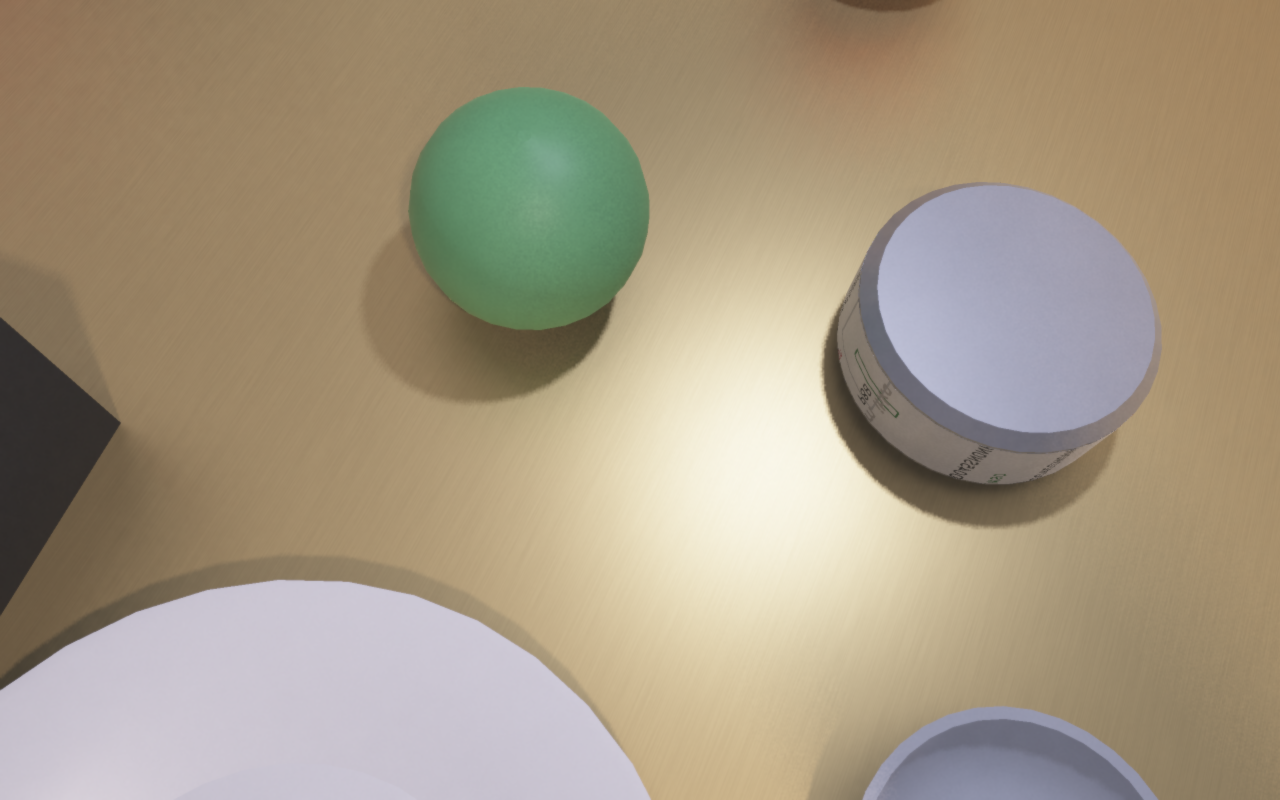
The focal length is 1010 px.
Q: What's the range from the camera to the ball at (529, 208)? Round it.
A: approximately 25 centimetres
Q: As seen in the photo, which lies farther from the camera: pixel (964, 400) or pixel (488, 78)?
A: pixel (488, 78)
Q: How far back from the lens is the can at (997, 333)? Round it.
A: approximately 27 centimetres
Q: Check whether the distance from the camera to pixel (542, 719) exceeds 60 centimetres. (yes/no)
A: no
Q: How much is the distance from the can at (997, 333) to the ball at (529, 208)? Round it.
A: approximately 13 centimetres
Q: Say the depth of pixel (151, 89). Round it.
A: approximately 33 centimetres
